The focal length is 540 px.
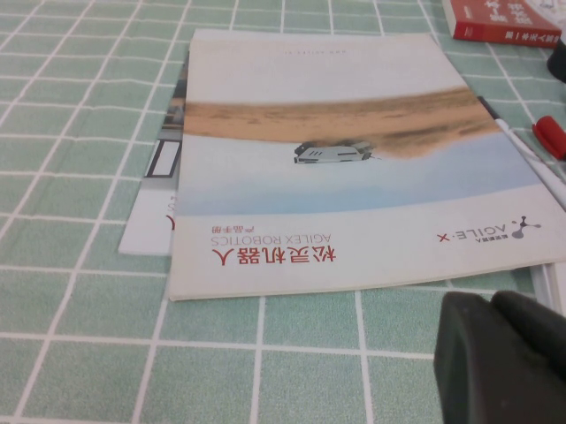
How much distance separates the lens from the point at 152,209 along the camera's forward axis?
336 mm

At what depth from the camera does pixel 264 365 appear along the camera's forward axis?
0.254 meters

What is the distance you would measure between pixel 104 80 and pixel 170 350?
29.0 cm

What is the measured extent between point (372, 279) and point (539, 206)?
0.383 feet

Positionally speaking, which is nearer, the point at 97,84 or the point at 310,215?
the point at 310,215

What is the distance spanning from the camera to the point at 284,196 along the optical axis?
1.120 feet

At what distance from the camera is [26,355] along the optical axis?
0.865 feet

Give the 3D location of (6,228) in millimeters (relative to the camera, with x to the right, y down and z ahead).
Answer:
(-170, 7, 332)

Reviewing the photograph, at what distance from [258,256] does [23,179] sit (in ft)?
0.592

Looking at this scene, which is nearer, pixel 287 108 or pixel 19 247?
pixel 19 247

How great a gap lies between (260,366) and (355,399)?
0.047 metres

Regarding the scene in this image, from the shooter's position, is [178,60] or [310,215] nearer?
[310,215]

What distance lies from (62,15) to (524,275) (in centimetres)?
51.3

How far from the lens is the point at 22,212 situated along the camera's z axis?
34.2 centimetres

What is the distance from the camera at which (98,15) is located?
1.859ft

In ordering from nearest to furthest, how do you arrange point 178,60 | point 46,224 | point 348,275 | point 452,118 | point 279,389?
point 279,389, point 348,275, point 46,224, point 452,118, point 178,60

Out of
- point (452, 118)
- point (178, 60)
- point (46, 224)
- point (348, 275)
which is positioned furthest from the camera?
point (178, 60)

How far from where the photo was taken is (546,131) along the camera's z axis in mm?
384

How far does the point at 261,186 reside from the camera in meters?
0.349

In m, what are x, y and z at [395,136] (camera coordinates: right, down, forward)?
(0.080, -0.059, 0.390)

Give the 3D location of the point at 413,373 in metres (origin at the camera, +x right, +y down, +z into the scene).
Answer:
(0.059, 0.072, 0.249)

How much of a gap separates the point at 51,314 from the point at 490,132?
1.013ft

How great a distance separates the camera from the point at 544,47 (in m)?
0.505
